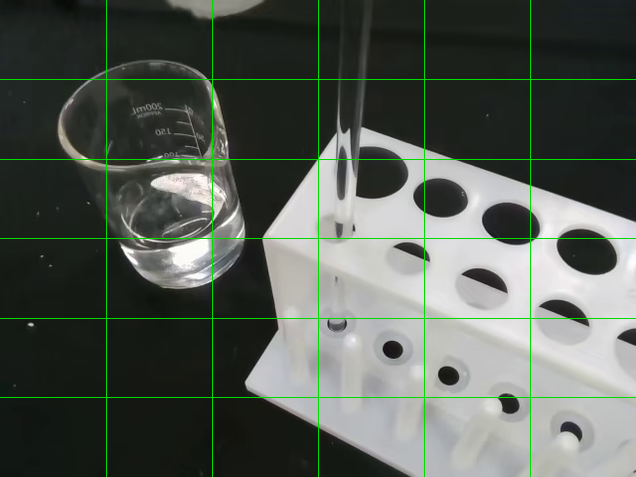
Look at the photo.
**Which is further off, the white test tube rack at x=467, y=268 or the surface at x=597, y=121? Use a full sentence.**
Comparing the white test tube rack at x=467, y=268 with the surface at x=597, y=121, the object at greater depth is the surface at x=597, y=121.

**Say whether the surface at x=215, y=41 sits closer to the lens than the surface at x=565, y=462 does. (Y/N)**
N

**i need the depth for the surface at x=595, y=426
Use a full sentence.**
Seen from the camera, the surface at x=595, y=426 lies at a depth of 26.7 cm.

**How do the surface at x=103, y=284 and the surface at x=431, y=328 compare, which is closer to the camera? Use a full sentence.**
Of the surface at x=103, y=284 and the surface at x=431, y=328, the lower depth value goes to the surface at x=431, y=328.

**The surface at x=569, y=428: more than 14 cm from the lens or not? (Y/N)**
Y

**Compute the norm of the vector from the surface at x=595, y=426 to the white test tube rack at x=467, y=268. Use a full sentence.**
Measured point to point, the surface at x=595, y=426 and the white test tube rack at x=467, y=268 are 10.7 cm apart.

